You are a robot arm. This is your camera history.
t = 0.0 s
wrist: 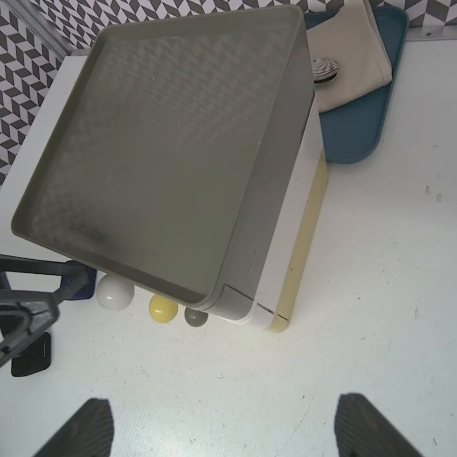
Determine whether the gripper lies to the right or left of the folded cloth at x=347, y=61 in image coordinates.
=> left
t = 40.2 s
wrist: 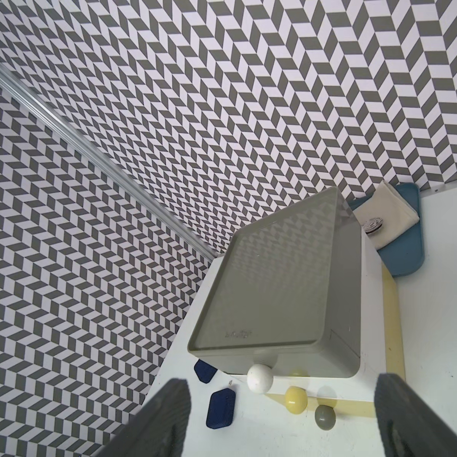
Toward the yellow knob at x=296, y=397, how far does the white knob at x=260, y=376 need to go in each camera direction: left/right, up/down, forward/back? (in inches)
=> 1.6 in right, 1.6 in down, 1.4 in forward
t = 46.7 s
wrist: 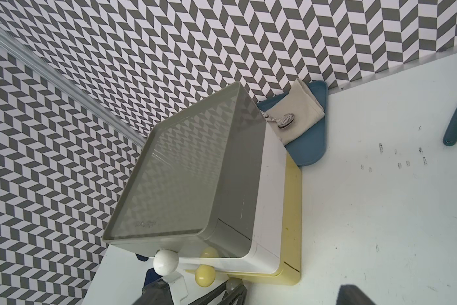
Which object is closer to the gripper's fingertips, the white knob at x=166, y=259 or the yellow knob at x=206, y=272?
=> the white knob
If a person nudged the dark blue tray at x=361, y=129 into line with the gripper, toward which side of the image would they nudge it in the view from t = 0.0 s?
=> left
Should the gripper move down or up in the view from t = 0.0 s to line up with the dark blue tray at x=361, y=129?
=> up
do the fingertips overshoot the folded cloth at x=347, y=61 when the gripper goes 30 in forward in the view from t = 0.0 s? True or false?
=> true
